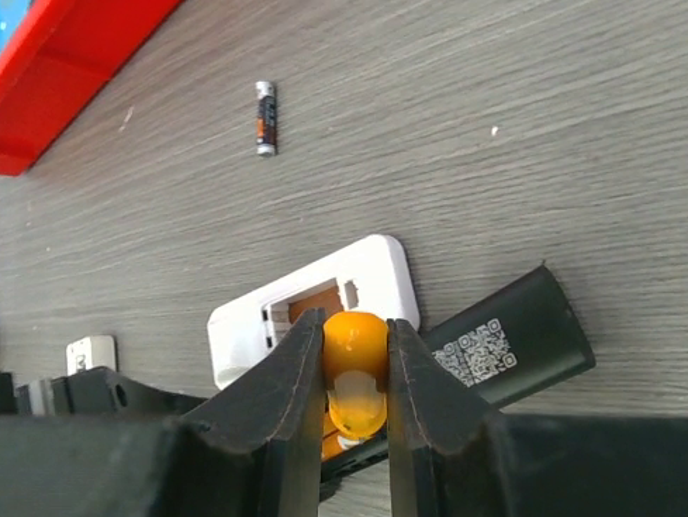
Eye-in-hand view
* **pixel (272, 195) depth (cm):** 30.9
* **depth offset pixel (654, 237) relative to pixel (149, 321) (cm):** -20.0
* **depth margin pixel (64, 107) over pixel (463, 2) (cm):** 22.0
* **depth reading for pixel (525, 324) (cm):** 19.1
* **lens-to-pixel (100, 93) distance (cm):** 45.7
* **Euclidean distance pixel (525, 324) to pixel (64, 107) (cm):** 42.3
